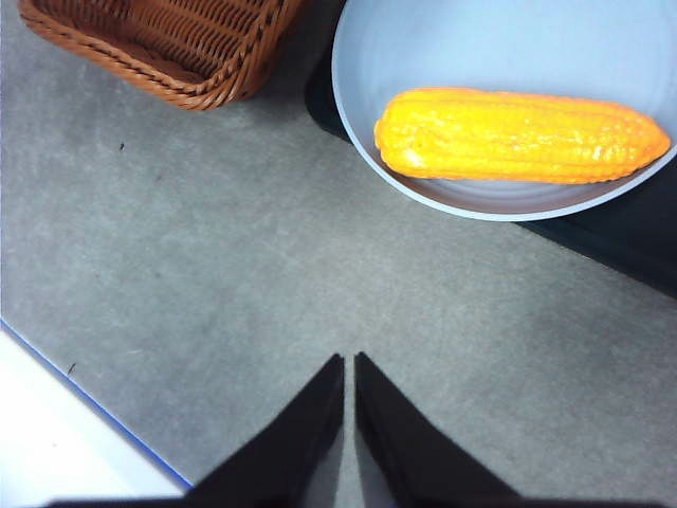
- Could you figure out which of the surface at (x=101, y=20) and the plate @ (x=476, y=42) is farther away? Use a full sentence.
- Of the surface at (x=101, y=20) and the plate @ (x=476, y=42), the camera is farther from the surface at (x=101, y=20).
- how far apart the plate @ (x=476, y=42) and the surface at (x=101, y=20)
Use a full sentence.
- A straight line from the plate @ (x=476, y=42) to the surface at (x=101, y=20) would be 26.7 cm long.
- Checking: how far is the surface at (x=74, y=409) from my camera right now? Tell me briefly.
- The depth of the surface at (x=74, y=409) is 32.0 cm.
